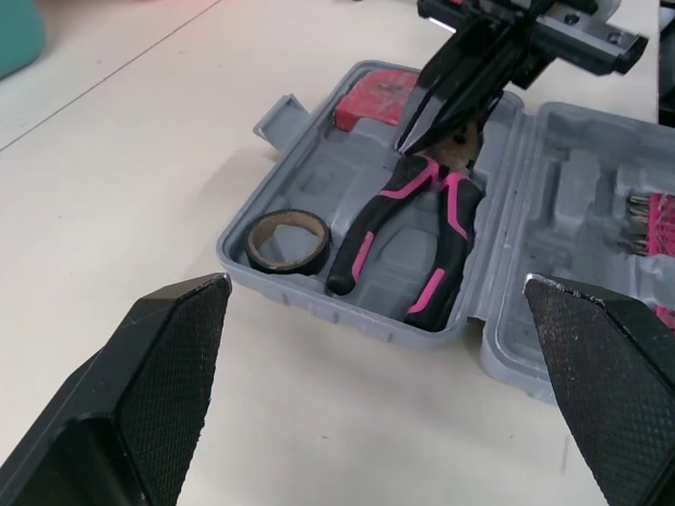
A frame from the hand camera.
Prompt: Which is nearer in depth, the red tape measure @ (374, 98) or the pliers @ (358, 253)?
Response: pliers

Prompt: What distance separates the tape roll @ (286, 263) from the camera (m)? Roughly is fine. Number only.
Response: 0.20

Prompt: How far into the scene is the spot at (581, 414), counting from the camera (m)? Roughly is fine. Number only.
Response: 0.08

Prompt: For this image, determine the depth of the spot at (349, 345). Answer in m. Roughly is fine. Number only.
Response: 0.19

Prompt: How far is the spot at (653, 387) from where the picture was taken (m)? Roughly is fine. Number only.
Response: 0.06

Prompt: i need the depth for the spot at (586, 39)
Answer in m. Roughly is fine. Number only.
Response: 0.18

